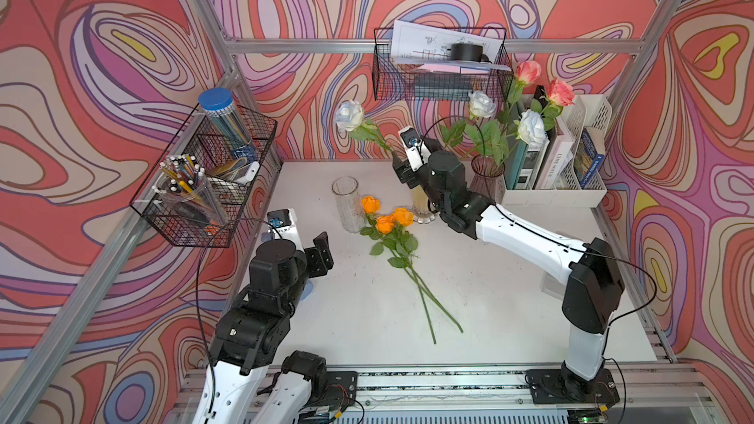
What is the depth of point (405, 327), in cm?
84.4
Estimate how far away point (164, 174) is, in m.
0.615
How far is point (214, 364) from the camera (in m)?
0.425
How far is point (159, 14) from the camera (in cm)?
69.6
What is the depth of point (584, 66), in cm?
98.7
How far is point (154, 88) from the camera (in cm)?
68.3
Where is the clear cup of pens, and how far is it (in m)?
(182, 183), 0.575 m
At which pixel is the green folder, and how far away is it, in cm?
(517, 148), 89.7 cm
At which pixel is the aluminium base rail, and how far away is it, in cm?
(387, 404), 73.4 cm
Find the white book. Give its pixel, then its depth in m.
(562, 148), 0.914 m
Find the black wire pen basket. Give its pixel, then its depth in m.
(207, 184), 0.671 m
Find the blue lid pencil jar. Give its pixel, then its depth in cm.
(218, 102), 70.3 cm
